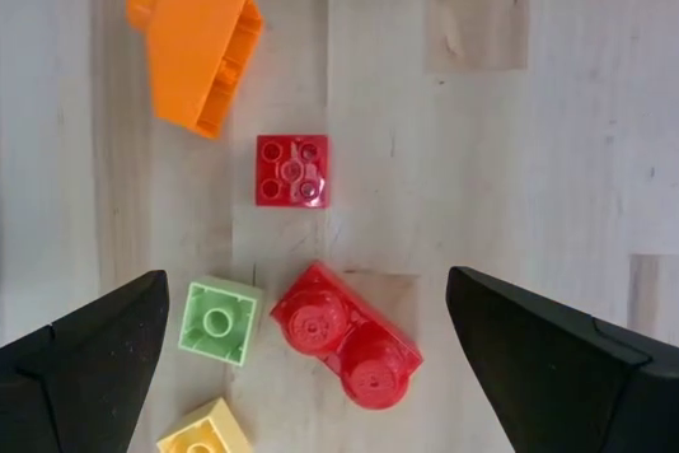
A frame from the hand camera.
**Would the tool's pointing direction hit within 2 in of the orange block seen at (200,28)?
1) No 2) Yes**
1)

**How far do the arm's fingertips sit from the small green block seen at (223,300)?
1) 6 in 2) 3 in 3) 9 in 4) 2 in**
2)

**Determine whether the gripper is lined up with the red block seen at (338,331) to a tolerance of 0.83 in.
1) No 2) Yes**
1)

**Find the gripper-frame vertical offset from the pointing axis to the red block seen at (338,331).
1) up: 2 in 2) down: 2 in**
2)

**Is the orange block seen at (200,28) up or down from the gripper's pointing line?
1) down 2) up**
2)

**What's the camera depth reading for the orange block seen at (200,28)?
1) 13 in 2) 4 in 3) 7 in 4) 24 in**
3)

